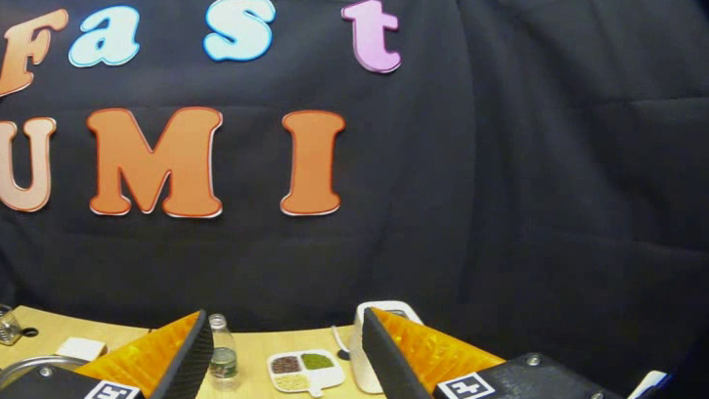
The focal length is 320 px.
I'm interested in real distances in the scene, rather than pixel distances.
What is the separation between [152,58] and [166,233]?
51.2cm

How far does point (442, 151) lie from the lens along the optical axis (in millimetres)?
932

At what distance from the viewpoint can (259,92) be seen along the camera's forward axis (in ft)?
2.323

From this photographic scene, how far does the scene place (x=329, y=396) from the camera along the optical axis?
20.28 inches

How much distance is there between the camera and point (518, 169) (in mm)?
857

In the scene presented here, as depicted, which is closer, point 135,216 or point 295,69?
point 135,216

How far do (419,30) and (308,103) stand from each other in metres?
0.498

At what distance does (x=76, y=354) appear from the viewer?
0.380m

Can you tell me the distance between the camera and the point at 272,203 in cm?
76.6

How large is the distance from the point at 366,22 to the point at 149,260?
0.973 meters

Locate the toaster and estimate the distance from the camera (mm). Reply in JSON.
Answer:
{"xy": [364, 373], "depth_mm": 522}

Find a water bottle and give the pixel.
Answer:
(222,352)

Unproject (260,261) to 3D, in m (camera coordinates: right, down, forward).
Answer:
(-0.238, 0.188, 0.776)

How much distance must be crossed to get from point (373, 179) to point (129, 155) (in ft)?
2.106

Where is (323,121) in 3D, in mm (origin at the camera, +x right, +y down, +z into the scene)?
(-76, -228, 786)

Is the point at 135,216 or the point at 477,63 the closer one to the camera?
the point at 135,216

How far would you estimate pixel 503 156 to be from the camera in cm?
90.3

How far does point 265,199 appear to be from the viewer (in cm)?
75.7

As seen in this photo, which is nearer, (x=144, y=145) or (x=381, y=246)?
(x=144, y=145)
